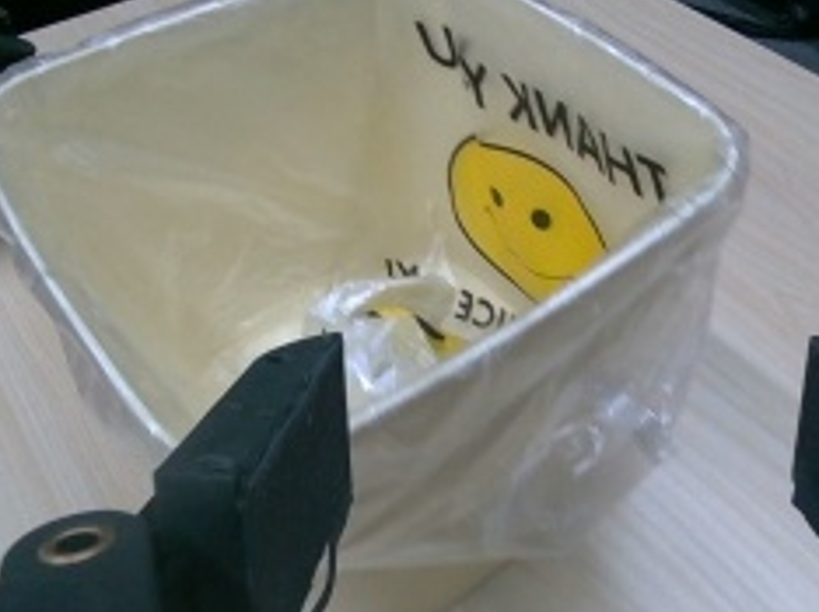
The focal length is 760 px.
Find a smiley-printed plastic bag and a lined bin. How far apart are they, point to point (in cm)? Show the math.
Smiley-printed plastic bag: at (292, 180), depth ≈ 28.9 cm
Lined bin: at (362, 285), depth ≈ 28.2 cm
Gap across the image ≈ 4.9 cm
Depth gap = 28.9 − 28.2 = 0.7 cm
Straight-line distance = √(gap across the image² + depth gap²) = √(4.9² + 0.7²) = 4.9 cm
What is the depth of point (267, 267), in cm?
30.5
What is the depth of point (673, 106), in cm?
20.6
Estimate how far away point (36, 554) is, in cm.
6.2
